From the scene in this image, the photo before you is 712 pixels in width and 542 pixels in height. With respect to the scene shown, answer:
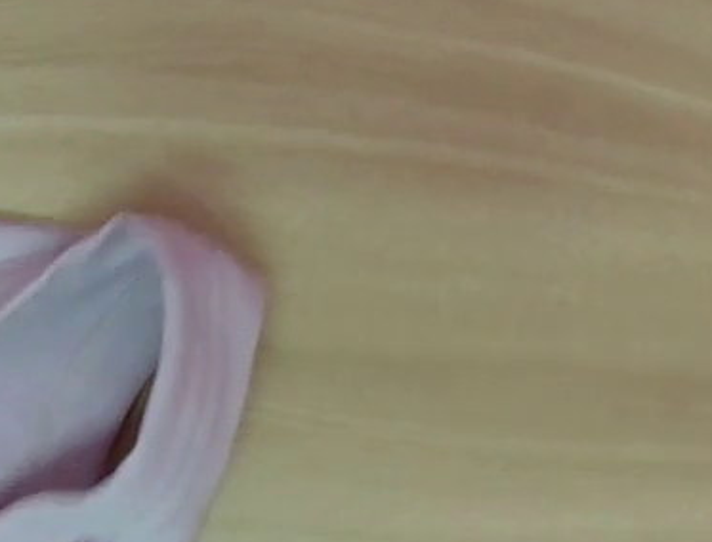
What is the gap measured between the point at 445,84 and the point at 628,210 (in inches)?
3.48

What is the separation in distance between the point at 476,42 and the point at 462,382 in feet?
0.421

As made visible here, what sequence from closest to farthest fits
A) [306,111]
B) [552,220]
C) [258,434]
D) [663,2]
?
[258,434]
[306,111]
[552,220]
[663,2]

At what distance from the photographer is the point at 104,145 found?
24.8 centimetres

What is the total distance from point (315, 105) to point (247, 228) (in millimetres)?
50

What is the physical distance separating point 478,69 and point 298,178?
3.38 inches

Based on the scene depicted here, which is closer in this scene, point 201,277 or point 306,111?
point 201,277

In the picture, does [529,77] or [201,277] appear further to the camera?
[529,77]

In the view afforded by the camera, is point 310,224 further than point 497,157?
No

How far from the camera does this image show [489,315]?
10.97 inches

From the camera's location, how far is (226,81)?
26.4 cm

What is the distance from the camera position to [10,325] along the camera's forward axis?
22.9 centimetres

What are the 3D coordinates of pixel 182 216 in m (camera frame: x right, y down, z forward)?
(-0.054, -0.018, 0.251)

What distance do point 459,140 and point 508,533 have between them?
139mm

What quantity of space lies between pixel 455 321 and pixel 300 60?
104 millimetres

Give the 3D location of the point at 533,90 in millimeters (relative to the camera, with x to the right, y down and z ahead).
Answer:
(70, -71, 303)

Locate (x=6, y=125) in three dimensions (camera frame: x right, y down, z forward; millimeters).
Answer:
(-110, -49, 239)

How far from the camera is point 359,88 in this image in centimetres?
27.9

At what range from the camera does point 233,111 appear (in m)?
0.263

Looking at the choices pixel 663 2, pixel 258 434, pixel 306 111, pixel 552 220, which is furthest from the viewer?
pixel 663 2

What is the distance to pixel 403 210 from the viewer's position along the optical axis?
0.275 metres

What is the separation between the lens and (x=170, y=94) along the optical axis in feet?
0.845

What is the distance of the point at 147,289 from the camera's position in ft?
0.800
